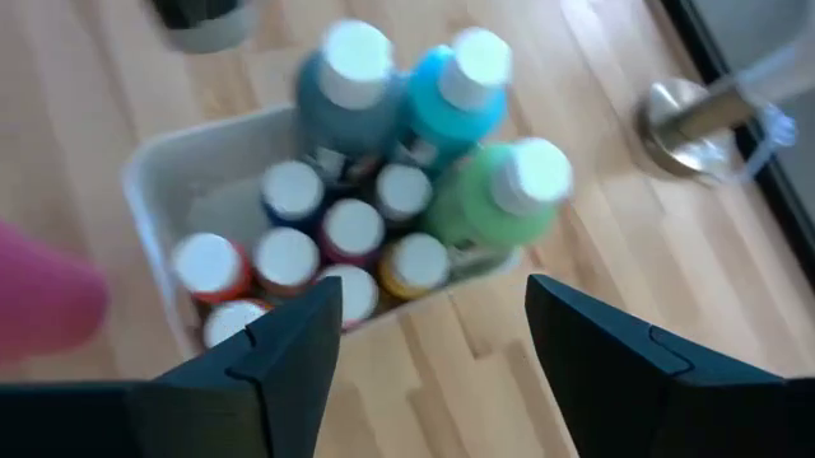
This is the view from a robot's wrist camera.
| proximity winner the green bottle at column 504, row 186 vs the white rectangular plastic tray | the green bottle |
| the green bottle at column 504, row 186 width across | 50 millimeters |
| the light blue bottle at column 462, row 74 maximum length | 75 millimeters |
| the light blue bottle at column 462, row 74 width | 48 millimeters |
